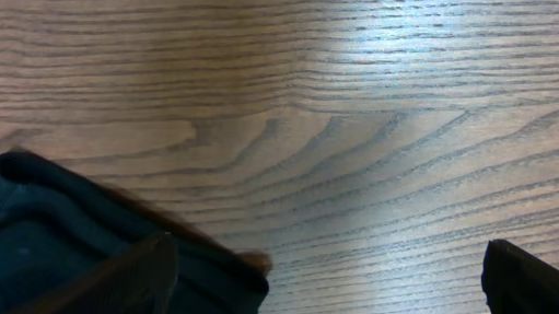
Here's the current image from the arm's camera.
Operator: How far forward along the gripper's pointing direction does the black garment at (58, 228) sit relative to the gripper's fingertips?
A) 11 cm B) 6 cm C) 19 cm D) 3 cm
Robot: B) 6 cm
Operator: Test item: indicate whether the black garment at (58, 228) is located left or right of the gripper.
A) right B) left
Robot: B) left
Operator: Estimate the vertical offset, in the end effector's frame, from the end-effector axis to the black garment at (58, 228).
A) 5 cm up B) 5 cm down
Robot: B) 5 cm down
